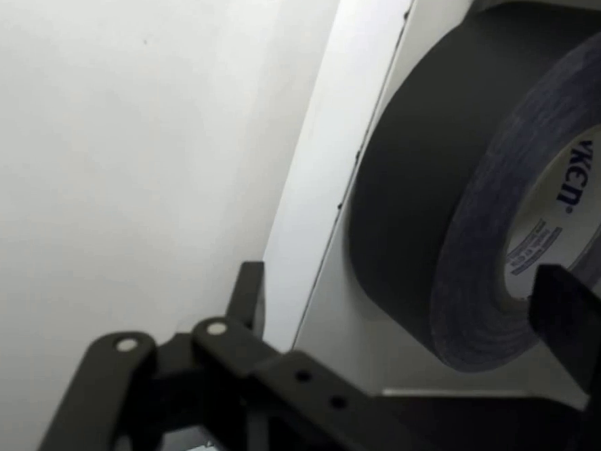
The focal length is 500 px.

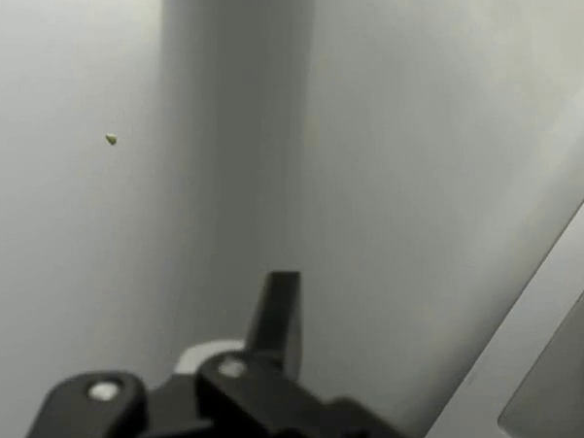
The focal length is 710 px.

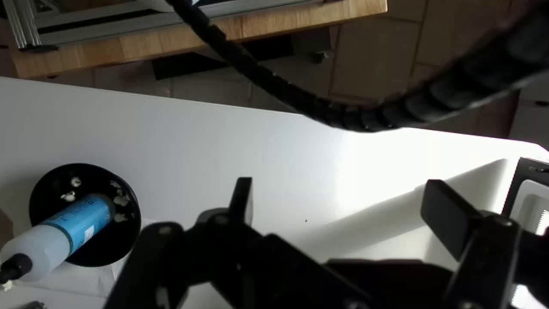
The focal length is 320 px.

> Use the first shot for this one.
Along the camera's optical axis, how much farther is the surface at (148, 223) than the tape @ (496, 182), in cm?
5.8
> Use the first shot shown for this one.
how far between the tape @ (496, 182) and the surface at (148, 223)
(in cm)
14.4
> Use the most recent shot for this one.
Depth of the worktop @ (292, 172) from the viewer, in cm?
56.0
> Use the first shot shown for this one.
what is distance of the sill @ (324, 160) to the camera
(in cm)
21.6
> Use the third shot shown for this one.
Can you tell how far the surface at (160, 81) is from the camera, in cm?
127.9
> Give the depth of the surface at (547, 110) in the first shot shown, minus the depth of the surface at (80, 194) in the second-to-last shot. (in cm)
-18.1
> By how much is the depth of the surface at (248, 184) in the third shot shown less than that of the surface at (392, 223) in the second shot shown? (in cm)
24.7
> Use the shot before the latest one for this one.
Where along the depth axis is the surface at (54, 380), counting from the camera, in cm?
36.2
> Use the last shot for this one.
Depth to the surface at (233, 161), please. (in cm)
55.7
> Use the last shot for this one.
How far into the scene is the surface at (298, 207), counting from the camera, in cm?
57.2
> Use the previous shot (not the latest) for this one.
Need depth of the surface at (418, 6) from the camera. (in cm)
36.3
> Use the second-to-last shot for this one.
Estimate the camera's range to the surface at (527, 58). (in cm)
39.2
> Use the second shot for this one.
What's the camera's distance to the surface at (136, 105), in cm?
33.5
